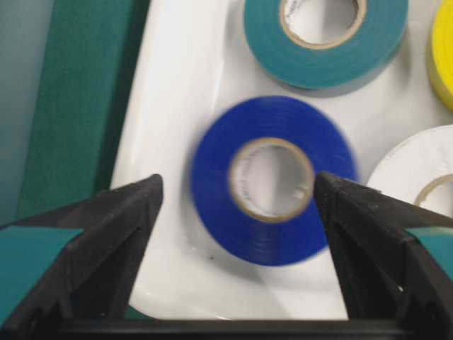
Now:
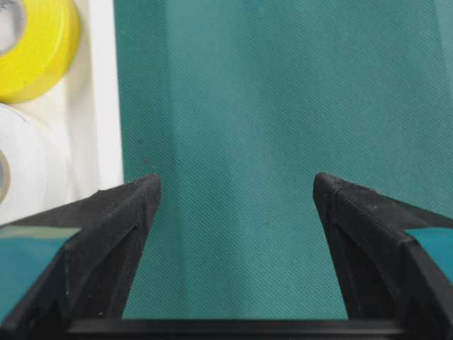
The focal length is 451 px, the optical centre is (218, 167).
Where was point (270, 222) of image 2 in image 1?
out of view
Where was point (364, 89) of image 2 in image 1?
out of view
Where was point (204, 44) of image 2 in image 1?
out of view
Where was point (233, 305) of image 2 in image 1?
out of view
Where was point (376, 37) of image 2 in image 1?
out of view
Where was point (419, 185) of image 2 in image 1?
out of view
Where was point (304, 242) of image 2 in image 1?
out of view
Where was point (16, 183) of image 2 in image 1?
out of view
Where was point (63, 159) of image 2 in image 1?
out of view
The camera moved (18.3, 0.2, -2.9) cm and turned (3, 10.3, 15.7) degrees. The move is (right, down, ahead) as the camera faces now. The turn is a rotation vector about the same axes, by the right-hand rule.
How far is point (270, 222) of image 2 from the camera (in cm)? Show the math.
Match in image 1: out of view, so can't triangulate
Depth by eye ≈ 21.7 cm
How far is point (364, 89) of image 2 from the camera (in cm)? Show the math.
Match in image 1: out of view, so can't triangulate
Depth by eye ≈ 21.7 cm
